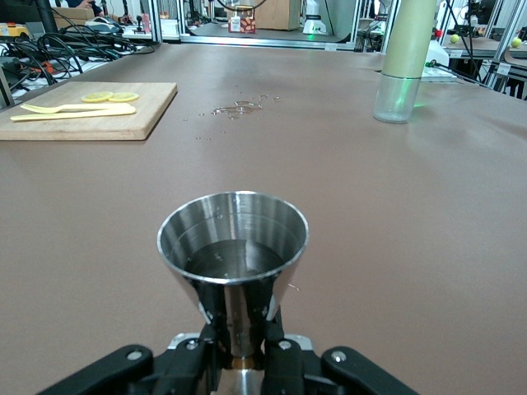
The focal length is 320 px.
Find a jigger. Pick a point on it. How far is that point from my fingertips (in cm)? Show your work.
Where the fingertips would meet: at (246, 321), depth ≈ 16.4 cm
Jigger: at (233, 246), depth ≈ 12.9 cm
Ahead = object depth - fingertip depth = 12.9 - 16.4 = -3.5 cm
Right of the fingertips ≈ -0.3 cm
Down from the fingertips ≈ -4.4 cm
Total distance = sqrt(ahead^2 + right^2 + down^2) = sqrt((-3.5)^2 + (-0.3)^2 + (-4.4)^2) = 5.6 cm
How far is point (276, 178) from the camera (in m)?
0.394
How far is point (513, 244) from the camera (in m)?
0.299
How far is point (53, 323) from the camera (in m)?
0.205
